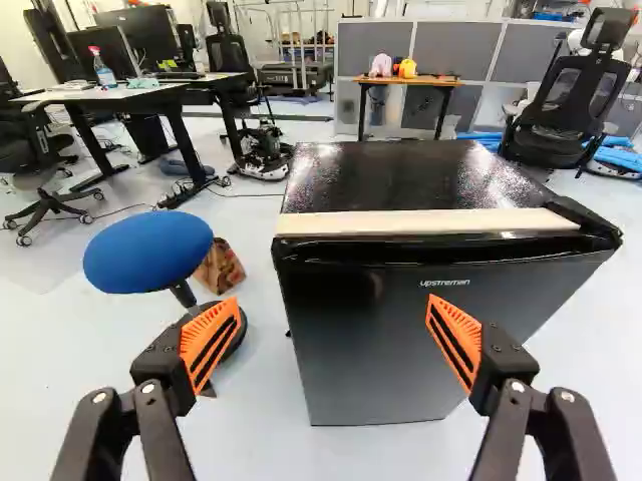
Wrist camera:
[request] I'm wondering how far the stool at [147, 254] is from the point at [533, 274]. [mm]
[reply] 760
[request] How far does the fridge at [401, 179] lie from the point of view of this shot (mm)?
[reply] 426
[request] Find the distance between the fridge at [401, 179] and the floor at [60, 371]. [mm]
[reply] 1472
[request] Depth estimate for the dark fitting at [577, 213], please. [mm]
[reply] 329
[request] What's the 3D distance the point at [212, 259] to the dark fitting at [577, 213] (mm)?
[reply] 1200
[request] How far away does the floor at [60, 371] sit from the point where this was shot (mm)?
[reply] 939
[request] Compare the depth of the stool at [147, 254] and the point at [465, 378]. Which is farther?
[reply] stool at [147, 254]
